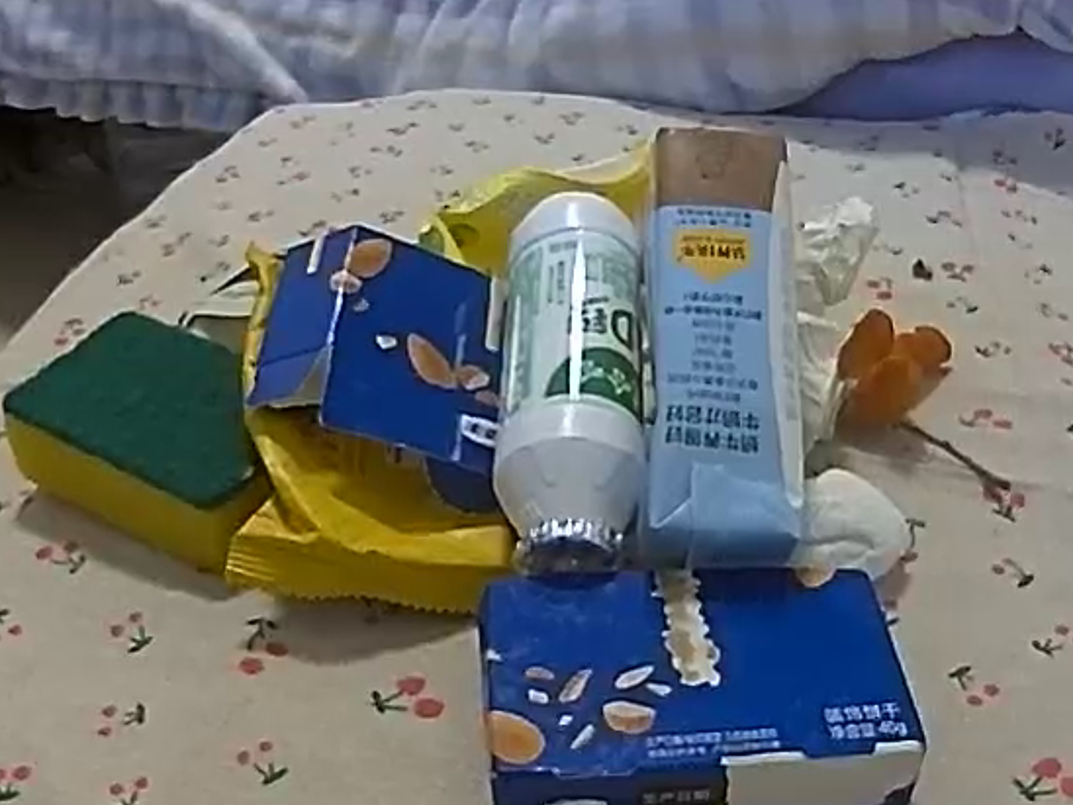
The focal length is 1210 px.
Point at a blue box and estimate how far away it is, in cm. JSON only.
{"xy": [699, 711], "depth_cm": 24.9}
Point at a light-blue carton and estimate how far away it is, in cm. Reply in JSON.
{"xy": [723, 349], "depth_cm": 28.4}
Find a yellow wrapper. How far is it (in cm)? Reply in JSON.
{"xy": [357, 525], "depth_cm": 29.8}
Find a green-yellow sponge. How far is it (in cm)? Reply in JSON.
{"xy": [141, 437], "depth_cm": 31.4}
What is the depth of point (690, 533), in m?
0.271
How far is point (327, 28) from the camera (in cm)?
74.1
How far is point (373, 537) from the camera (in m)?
0.296
